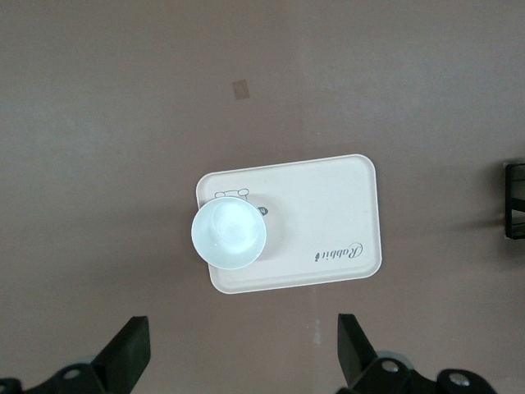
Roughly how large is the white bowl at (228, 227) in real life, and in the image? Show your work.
Real span ~ 11.9 cm
Opposite edges: (191, 232), (266, 232)
Span in the image = 266 - 191 = 75 px
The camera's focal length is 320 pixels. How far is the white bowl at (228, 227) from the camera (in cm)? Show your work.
Depth = focal length * real span / span in the image = 320 * 11.9 / 75 = 50.8 cm
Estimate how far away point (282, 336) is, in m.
0.591
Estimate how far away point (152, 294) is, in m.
0.580
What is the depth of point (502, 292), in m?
0.573
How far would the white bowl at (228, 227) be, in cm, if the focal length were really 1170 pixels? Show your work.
Depth = focal length * real span / span in the image = 1170 * 11.9 / 75 = 185.6 cm
